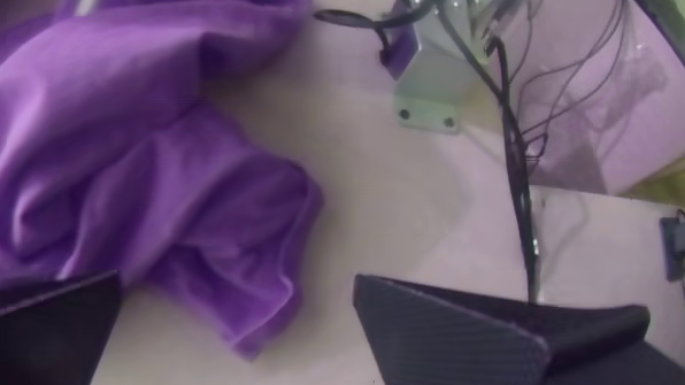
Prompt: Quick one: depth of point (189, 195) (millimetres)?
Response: 174

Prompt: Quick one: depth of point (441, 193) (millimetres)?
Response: 279

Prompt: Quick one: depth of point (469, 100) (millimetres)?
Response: 319

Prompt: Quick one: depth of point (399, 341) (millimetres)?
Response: 91

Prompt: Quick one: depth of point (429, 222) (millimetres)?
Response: 268

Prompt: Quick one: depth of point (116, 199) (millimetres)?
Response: 159

